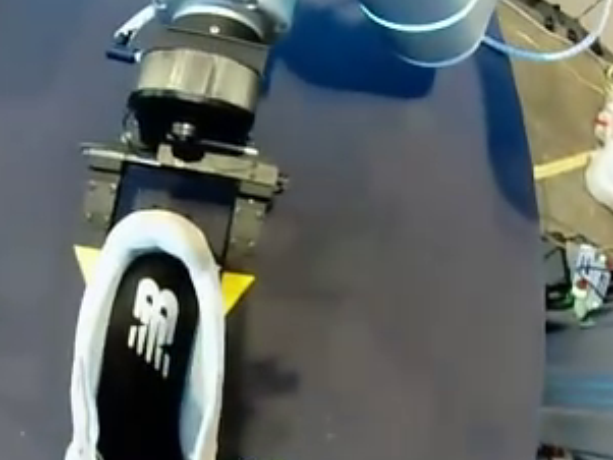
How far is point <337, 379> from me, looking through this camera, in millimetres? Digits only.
316
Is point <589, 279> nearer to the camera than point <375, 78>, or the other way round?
point <375, 78>
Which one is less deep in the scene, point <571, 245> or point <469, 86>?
point <469, 86>
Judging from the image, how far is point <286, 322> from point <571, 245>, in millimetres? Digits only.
990
